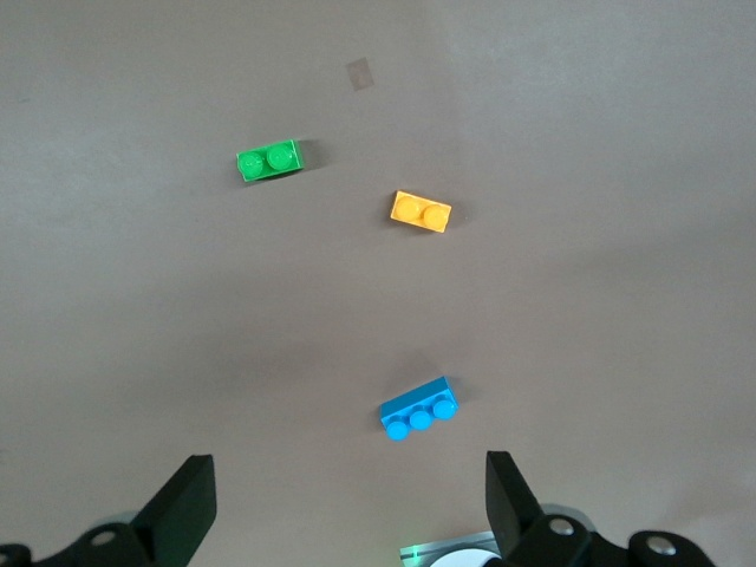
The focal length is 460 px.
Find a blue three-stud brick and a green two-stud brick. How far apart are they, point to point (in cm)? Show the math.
Blue three-stud brick: at (419, 408), depth ≈ 56.3 cm
Green two-stud brick: at (272, 160), depth ≈ 47.3 cm
Difference across the image ≈ 32.3 cm
Depth difference = 56.3 - 47.3 = 9.0 cm
Total distance = sqrt(difference across the image^2 + depth difference^2) = sqrt(32.3^2 + 9.0^2) = 33.5 cm
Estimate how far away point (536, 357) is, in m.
0.594
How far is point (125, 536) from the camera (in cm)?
10.4
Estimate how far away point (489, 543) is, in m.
0.666
